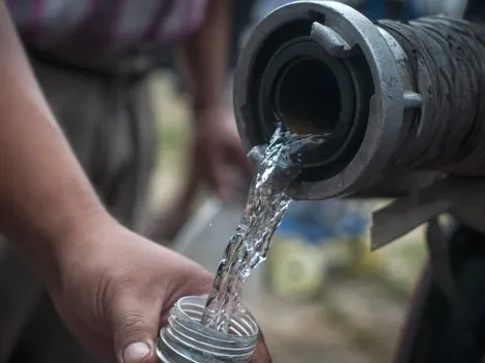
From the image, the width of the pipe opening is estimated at 4.8 cm.
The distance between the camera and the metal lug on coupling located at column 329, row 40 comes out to 72.5 cm.
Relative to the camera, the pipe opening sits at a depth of 80.2 cm.
